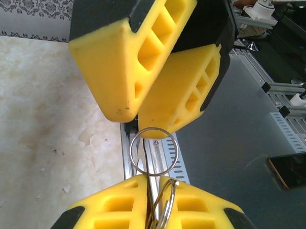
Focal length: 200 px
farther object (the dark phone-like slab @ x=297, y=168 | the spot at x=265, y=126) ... spot at x=265, y=126
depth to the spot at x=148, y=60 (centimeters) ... 8
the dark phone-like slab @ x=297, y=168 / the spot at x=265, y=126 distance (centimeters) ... 13
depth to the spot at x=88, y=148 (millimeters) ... 399
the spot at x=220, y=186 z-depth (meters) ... 0.41
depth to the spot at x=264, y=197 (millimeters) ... 417
